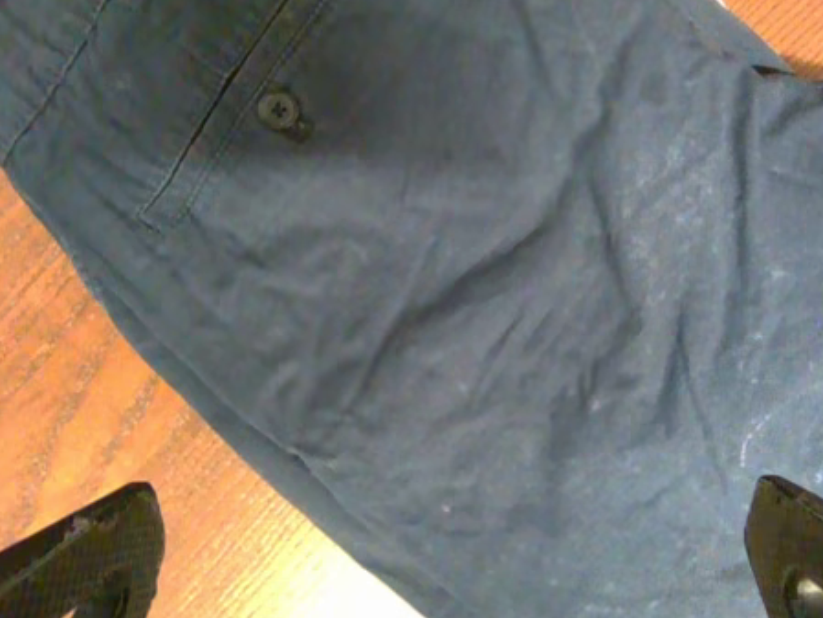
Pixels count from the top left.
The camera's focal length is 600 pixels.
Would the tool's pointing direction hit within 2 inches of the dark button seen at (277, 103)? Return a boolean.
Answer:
false
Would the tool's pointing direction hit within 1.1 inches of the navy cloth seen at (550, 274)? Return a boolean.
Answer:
false
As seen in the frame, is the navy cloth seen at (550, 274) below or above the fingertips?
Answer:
above
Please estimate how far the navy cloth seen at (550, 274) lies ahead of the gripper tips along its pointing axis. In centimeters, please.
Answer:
roughly 16.1 centimeters
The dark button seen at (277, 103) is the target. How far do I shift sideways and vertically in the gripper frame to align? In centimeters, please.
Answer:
6.9 centimeters left; 4.8 centimeters up
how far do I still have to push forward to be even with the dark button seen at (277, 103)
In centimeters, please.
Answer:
roughly 17.7 centimeters
